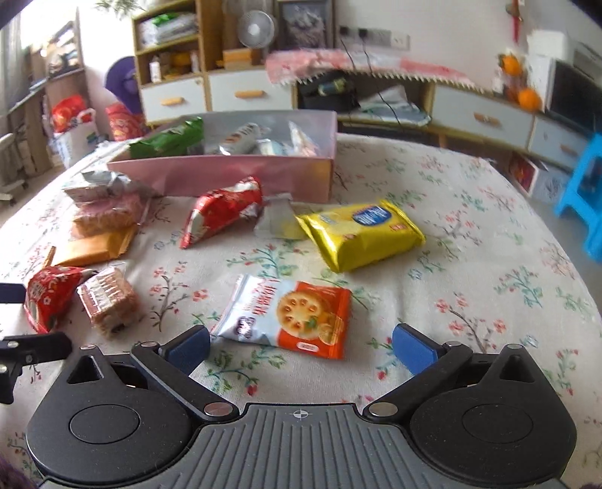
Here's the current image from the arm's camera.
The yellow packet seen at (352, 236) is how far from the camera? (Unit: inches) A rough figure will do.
7 in
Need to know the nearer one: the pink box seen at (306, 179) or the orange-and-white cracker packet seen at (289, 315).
the orange-and-white cracker packet
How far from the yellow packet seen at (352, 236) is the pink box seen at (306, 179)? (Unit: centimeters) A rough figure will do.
9 cm
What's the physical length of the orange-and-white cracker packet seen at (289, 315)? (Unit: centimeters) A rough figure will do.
7 cm
